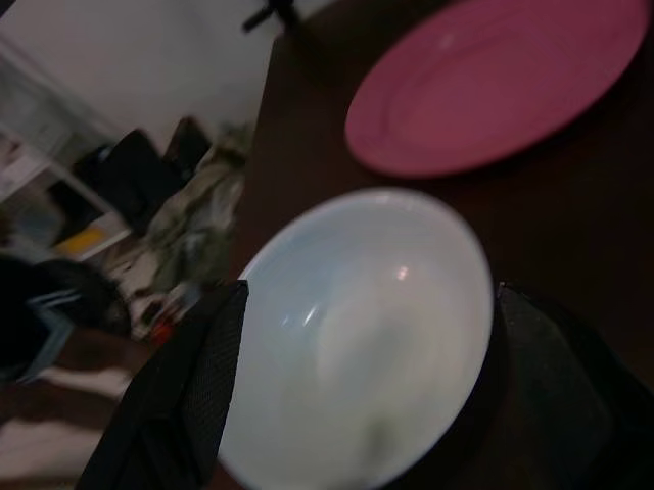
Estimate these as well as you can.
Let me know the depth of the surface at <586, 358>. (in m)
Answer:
0.075 m.
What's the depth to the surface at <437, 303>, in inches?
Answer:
7.8 in.
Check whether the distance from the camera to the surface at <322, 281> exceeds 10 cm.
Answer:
Yes.
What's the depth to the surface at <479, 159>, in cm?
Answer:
23.7 cm.
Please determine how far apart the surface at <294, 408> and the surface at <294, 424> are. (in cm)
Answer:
0.9 cm.
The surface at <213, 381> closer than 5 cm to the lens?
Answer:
No.
